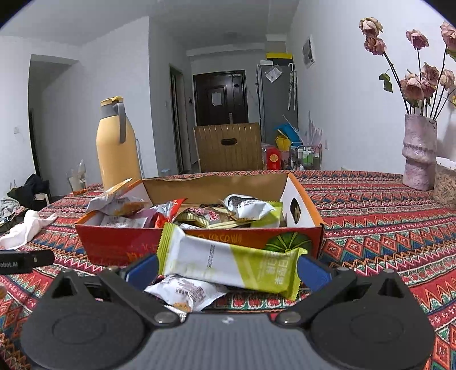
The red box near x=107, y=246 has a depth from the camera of 0.245 m.
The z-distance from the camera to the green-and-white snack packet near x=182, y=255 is 0.203 m.
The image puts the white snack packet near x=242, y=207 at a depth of 0.281 m.
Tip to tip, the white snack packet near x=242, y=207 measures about 0.061 m.
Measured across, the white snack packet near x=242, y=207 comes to 0.032 m.
